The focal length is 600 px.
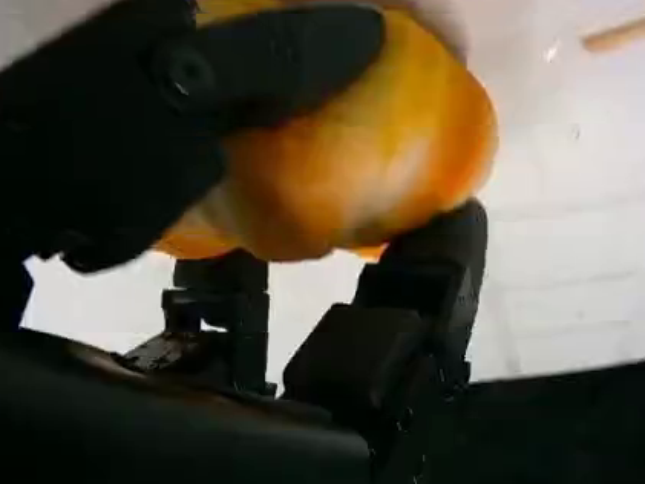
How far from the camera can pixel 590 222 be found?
0.248 meters

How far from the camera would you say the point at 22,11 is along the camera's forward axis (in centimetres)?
15.6

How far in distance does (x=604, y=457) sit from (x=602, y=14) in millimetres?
704

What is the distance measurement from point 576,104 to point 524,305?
18.1 cm

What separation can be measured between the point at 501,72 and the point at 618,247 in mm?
142

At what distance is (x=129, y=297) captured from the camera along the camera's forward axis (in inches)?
12.72

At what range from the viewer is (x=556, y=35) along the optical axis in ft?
0.514

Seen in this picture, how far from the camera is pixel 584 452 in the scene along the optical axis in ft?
2.342

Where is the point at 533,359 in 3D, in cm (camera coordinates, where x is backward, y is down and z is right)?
(-43.8, 8.9, 16.0)

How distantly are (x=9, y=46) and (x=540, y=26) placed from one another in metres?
0.137

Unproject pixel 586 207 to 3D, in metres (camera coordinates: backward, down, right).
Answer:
(-0.236, -0.014, 0.107)

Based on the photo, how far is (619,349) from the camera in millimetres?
421

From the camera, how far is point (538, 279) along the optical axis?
0.304 meters

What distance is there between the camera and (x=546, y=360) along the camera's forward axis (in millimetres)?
443

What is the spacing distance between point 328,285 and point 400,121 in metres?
0.208

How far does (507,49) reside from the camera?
0.162 meters

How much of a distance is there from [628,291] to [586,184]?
131mm

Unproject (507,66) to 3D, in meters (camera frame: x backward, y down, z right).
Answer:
(-0.167, -0.049, 0.052)
